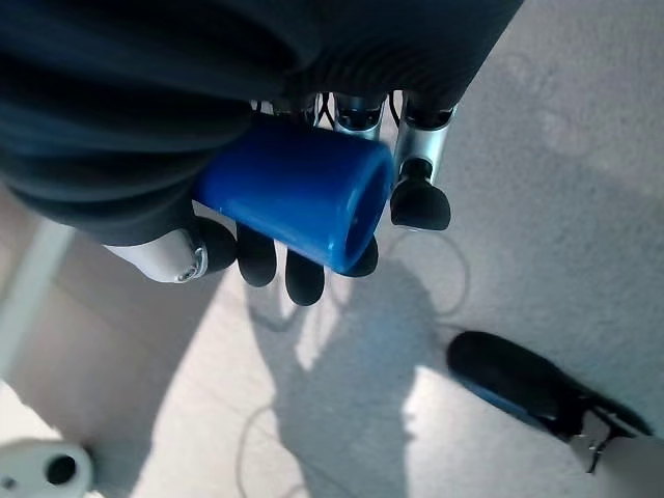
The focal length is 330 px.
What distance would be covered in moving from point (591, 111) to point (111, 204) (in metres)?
0.498

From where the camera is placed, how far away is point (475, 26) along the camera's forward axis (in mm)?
64

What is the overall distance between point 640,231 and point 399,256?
0.840 ft

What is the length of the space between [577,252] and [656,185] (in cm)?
10.9

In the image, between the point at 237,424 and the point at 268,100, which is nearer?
the point at 268,100

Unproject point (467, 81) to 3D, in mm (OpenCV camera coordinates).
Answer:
(40, -49, 87)

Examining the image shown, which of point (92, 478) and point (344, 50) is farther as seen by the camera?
point (92, 478)

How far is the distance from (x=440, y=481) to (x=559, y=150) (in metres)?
0.404

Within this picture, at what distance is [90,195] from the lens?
60mm

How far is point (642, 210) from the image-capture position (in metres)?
0.355

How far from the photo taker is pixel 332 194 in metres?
0.078

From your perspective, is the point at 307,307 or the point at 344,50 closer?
the point at 344,50

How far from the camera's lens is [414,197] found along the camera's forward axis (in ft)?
0.369

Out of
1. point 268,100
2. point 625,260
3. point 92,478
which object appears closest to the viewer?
point 268,100

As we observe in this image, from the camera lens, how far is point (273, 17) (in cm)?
4.8

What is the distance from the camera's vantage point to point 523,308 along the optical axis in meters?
0.377

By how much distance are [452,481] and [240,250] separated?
39.8 cm

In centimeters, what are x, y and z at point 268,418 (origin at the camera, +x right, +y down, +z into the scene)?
(-6.0, 19.5, 41.5)

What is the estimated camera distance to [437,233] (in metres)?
0.401

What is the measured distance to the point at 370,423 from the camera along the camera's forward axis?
0.396m

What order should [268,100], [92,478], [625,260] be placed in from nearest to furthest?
1. [268,100]
2. [625,260]
3. [92,478]

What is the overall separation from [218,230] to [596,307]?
423mm

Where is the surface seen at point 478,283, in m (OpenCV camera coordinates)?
(0.193, 0.023, 0.389)
